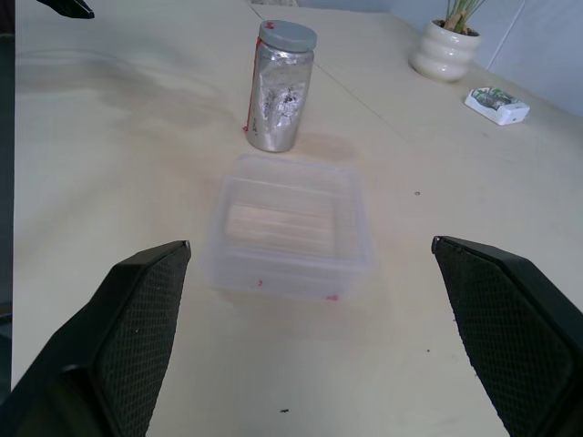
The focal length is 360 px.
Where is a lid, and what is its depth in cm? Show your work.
Pixel: (290, 36)
Edge pixels: (260, 30), (315, 41)
Apparent size = sqrt((315 - 260)^2 + (41 - 30)^2) = 56 px
Real size ≈ 4.7 cm
Depth = focal length * real size / apparent size = 360 * 4.7 / 56 = 30.2 cm
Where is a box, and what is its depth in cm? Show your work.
Pixel: (496, 105)
Edge pixels: (471, 91), (522, 119)
Apparent size = sqrt((522 - 471)^2 + (119 - 91)^2) = 58 px
Real size ≈ 8.8 cm
Depth = focal length * real size / apparent size = 360 * 8.8 / 58 = 54.6 cm
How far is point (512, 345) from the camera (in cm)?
6.9
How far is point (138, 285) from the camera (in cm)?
7.0
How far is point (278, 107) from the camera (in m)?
0.331
